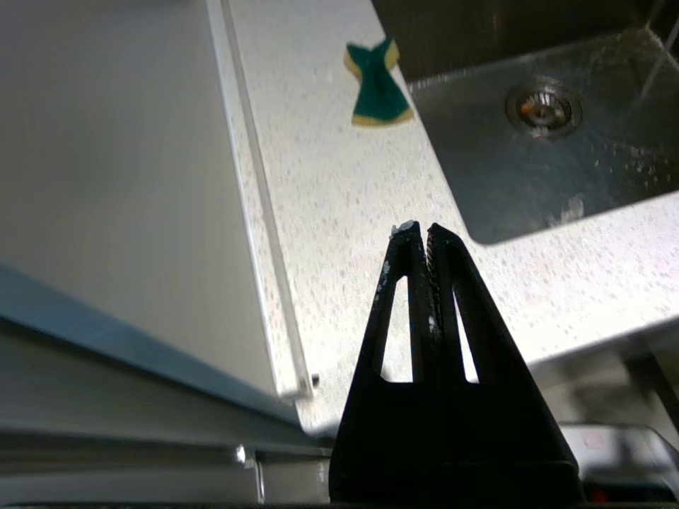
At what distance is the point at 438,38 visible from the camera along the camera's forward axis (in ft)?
2.253

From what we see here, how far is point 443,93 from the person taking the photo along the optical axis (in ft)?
2.417

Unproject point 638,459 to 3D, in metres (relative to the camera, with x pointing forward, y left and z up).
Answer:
(0.794, -0.555, -0.381)

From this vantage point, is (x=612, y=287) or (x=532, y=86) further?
(x=532, y=86)

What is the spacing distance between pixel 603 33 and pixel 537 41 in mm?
118

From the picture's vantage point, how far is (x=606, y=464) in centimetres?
79.1

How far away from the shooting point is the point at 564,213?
59.5cm

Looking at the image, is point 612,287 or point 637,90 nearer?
point 612,287

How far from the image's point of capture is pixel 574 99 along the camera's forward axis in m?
0.690

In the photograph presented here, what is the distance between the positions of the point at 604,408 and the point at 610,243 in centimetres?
90.3

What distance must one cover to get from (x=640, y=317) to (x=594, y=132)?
434 millimetres

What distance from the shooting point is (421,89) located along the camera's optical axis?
74.5cm

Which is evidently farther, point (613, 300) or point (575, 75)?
point (575, 75)

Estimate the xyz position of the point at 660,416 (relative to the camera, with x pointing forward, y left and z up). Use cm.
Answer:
(102.2, -76.9, -39.0)

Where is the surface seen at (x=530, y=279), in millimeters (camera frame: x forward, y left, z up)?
(346, -149, -20)

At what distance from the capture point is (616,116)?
0.663 meters

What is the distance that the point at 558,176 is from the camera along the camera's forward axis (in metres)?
0.626

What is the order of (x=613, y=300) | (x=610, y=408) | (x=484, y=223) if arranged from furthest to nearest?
(x=610, y=408)
(x=484, y=223)
(x=613, y=300)

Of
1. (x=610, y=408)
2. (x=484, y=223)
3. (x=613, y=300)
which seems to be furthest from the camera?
(x=610, y=408)

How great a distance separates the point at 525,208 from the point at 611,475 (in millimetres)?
549

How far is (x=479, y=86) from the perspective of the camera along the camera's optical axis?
28.79 inches

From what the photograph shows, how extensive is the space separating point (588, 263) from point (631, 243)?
4.1cm

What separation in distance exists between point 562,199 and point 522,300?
33.3 cm
